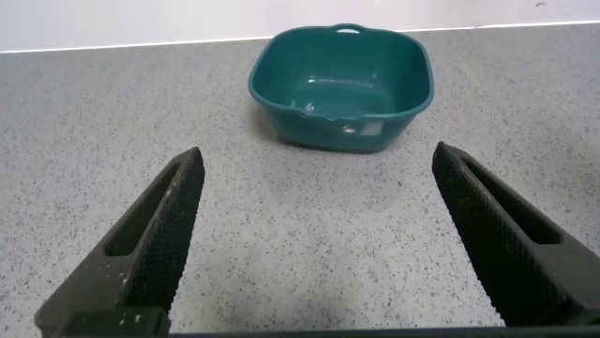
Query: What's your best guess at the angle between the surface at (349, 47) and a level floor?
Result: 82 deg
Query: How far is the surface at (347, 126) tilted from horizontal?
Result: 75 deg
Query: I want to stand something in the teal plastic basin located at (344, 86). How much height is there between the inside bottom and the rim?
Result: 81 millimeters
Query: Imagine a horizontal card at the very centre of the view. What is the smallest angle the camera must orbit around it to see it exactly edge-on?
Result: 47 deg
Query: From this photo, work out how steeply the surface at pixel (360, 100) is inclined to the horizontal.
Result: 6 deg
